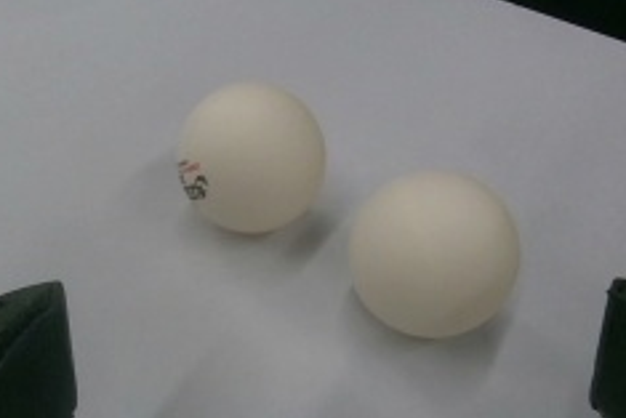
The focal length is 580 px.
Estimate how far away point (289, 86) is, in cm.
22.3
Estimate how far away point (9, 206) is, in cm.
16.5
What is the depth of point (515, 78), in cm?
24.4
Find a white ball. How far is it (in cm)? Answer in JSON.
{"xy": [432, 246], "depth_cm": 12.3}
